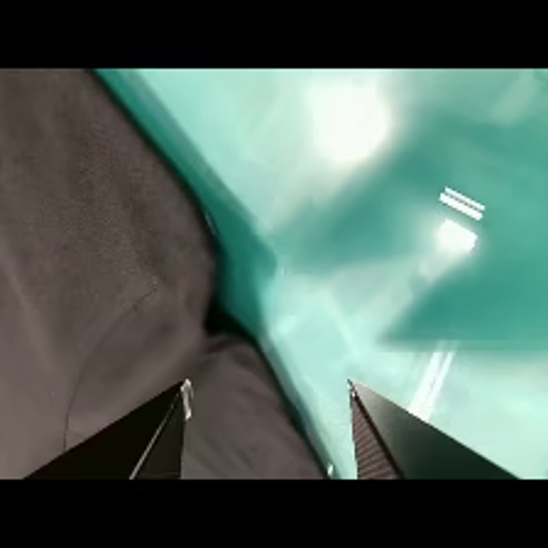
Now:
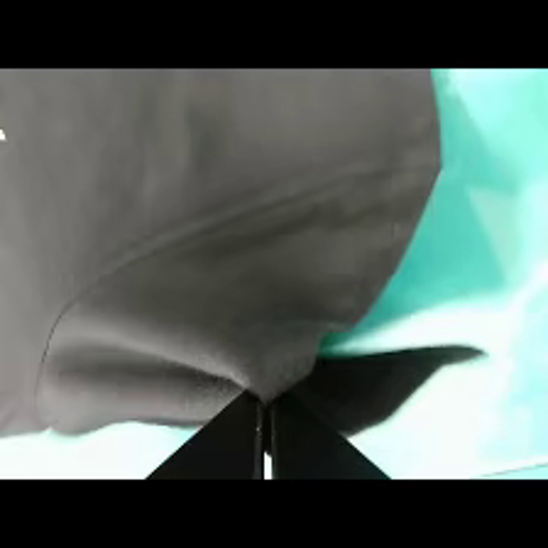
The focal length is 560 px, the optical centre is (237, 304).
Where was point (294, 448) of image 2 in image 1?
on the gripper
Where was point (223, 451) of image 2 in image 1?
on the gripper
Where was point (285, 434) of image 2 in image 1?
on the gripper
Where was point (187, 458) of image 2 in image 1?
on the gripper
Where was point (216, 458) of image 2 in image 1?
on the gripper
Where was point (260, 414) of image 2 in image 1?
on the gripper
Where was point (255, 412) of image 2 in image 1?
on the gripper
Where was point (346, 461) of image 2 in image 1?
on the gripper
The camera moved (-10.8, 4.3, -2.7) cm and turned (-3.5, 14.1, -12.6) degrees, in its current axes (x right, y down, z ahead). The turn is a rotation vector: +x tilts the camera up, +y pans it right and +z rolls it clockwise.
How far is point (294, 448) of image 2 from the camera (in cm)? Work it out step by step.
In image 1: it moves with the camera, so can't triangulate
Depth by eye ≈ 11.8 cm
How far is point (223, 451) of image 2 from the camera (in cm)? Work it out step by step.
In image 1: it moves with the camera, so can't triangulate
Depth by eye ≈ 11.6 cm
